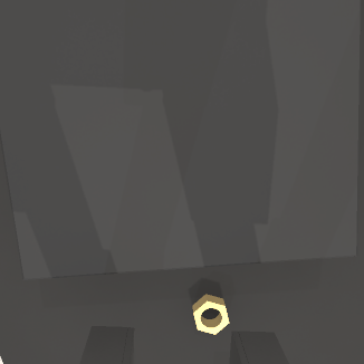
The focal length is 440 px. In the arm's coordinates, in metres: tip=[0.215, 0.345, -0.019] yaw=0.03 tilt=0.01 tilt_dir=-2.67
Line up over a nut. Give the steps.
Nut: at (213, 323)
Going straight down, the gripper lands at: (179, 312)
Offset right in the picture ≈ 0.014 m
Offset up in the picture ≈ -0.002 m
Picture right, in the arm's axes = (cos(yaw), sin(yaw)) = (cos(0.03), sin(0.03)) = (1.000, 0.030)
Picture up, in the arm's axes = (-sin(yaw), cos(yaw)) = (-0.030, 1.000)
Move = offset right · picture right + offset up · picture up = 0.014 · (1.000, 0.030) + (-0.002) · (-0.030, 1.000) = (0.014, -0.002) m
Target = tip + move = (0.215, 0.345) + (0.014, -0.002) = (0.229, 0.343) m
Distance to move = √(0.014² + (-0.002)²) = 0.014 m
Lined up before moving (within 0.02 m)? 0.014 < 0.02, so yes
